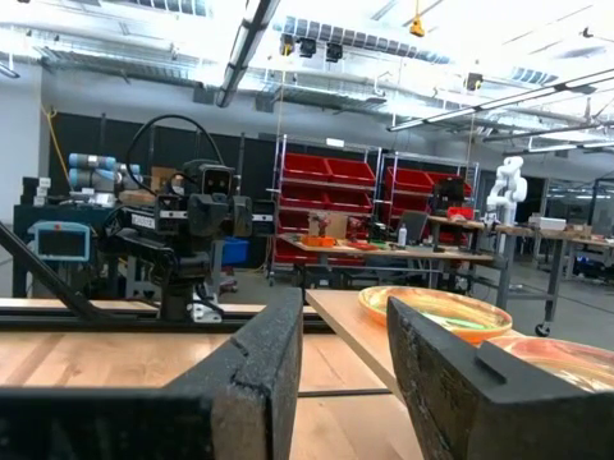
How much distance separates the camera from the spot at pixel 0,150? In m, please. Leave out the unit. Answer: 4.16
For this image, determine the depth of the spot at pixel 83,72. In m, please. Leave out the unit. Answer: 4.62
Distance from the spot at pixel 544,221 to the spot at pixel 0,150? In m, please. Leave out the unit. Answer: 5.23
